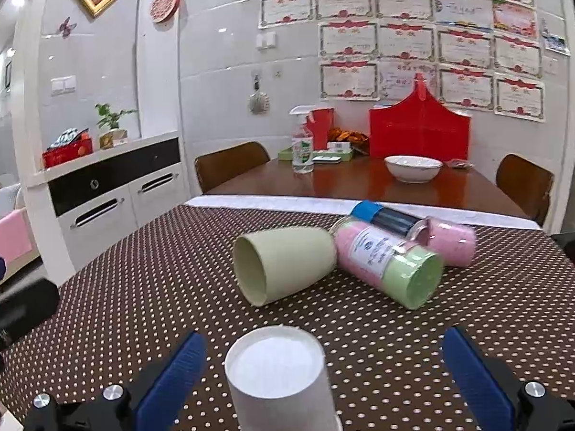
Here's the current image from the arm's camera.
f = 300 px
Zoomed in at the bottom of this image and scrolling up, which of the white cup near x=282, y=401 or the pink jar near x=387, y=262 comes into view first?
the white cup
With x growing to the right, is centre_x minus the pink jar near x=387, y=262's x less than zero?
yes
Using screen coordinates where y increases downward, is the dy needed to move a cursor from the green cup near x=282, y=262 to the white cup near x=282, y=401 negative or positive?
positive
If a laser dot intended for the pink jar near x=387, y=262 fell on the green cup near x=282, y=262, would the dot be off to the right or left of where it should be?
left
